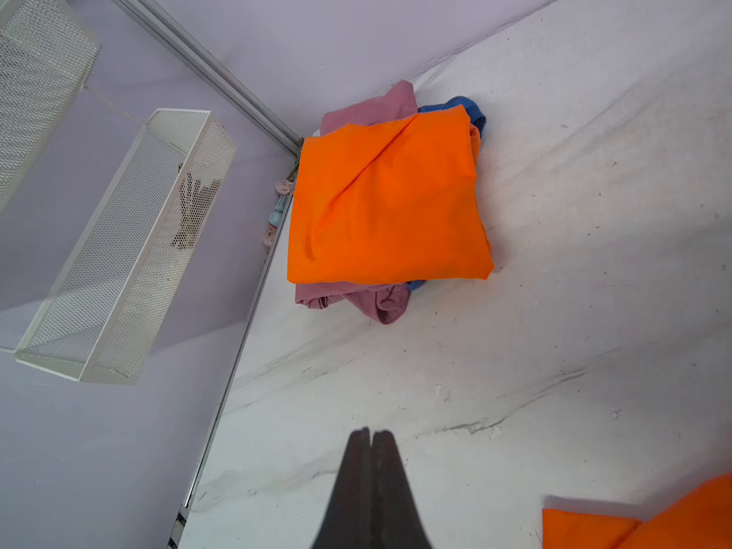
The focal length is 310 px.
the spot at pixel (x=559, y=463) vs the spot at pixel (x=372, y=32), which is further away
spot at pixel (x=372, y=32)
depth from camera for the spot at pixel (x=541, y=528)
Give it in centimeters. Just the number.
20.0
Can you tell if the spot at pixel (x=588, y=210) is more than 10 cm away from the camera?
yes
Determine whether the spot at pixel (x=201, y=182) is positioned at a distance of less than 60 cm from the camera.
yes
